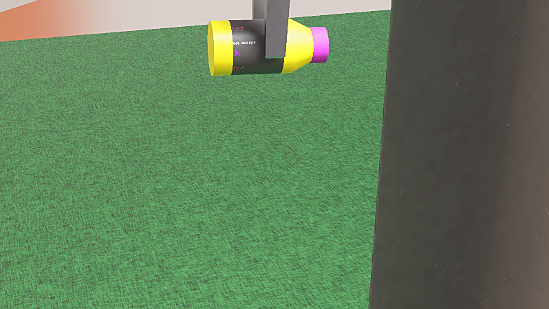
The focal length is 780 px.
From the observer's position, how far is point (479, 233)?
24.9 centimetres

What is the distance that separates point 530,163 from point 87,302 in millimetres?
2170

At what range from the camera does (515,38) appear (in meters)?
0.223

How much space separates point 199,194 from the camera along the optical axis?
2895mm

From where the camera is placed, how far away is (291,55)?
25.10 inches

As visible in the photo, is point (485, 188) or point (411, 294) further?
point (411, 294)

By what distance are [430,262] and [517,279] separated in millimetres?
28

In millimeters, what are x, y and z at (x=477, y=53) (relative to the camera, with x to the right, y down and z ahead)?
(59, -29, 228)

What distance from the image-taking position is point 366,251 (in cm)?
255.8

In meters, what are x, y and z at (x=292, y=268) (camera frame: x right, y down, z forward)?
(0.055, 0.358, 2.457)

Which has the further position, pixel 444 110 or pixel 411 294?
pixel 411 294

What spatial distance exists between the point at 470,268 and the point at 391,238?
0.099ft

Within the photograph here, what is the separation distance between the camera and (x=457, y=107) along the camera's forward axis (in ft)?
0.772

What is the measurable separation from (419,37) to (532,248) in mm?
78

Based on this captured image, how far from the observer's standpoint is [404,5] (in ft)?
0.799

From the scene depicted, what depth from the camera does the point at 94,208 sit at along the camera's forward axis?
277.9 centimetres
